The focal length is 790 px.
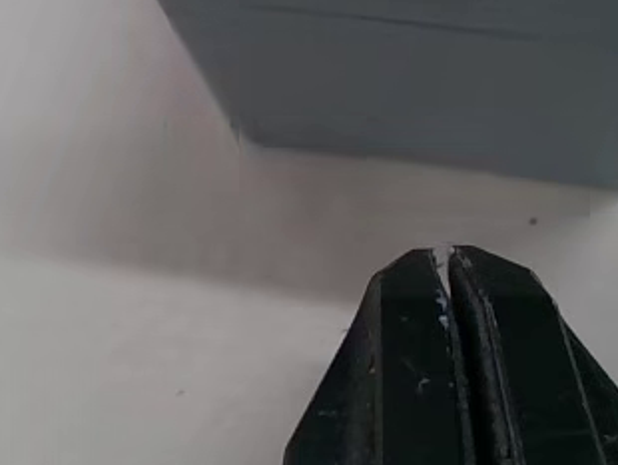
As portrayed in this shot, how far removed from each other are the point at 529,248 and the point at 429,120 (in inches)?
1.04

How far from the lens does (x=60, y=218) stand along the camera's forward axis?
0.132 meters

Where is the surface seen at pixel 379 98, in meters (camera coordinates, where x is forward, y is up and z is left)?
(0.112, 0.019, -0.010)

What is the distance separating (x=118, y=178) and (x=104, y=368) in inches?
1.24

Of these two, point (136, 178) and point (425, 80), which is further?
point (136, 178)

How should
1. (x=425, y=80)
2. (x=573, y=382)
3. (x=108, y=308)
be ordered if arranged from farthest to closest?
1. (x=108, y=308)
2. (x=425, y=80)
3. (x=573, y=382)

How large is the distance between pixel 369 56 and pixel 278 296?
0.041m

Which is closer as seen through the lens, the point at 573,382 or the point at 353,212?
the point at 573,382

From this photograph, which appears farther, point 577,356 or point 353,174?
point 353,174

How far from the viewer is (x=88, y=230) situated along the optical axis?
131 millimetres

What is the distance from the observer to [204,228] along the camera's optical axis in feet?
0.422

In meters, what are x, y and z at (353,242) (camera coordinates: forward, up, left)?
(0.125, -0.002, -0.007)

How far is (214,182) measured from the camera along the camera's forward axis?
132 millimetres

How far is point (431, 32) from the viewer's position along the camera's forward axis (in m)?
0.093

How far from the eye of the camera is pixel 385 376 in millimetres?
68

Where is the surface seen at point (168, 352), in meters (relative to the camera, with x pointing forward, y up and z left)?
(0.122, -0.018, 0.021)

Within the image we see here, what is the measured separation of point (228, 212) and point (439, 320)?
0.061 meters

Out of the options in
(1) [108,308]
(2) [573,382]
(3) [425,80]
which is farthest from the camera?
(1) [108,308]

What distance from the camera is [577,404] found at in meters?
0.065

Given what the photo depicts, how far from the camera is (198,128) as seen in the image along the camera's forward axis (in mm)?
136

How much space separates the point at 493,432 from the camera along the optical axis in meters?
0.064

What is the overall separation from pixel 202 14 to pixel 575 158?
0.192 ft

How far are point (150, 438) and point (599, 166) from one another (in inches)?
3.10
